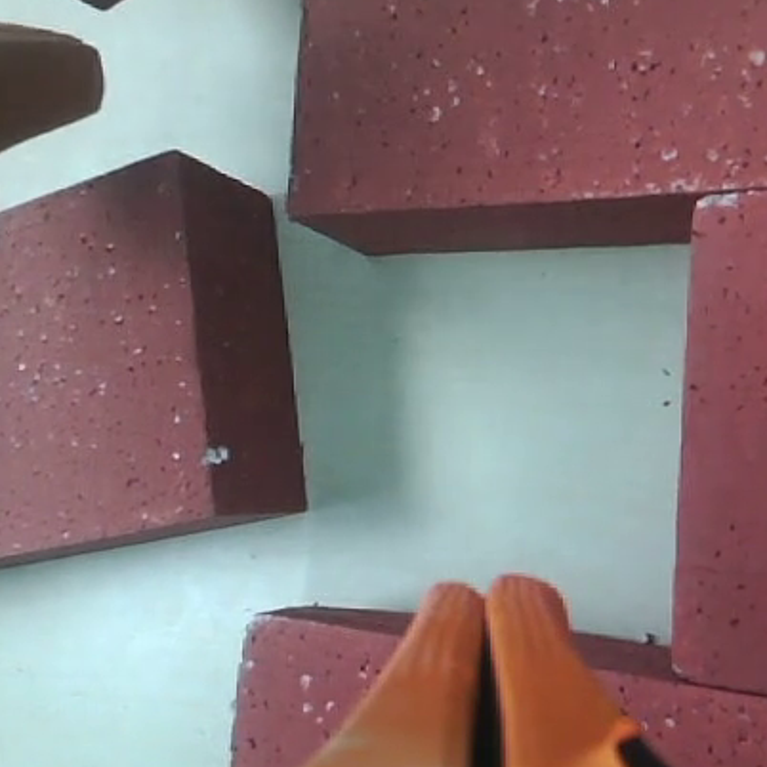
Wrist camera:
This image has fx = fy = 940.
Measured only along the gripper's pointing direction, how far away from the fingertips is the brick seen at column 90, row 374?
15.7 centimetres

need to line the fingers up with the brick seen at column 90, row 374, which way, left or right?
Left

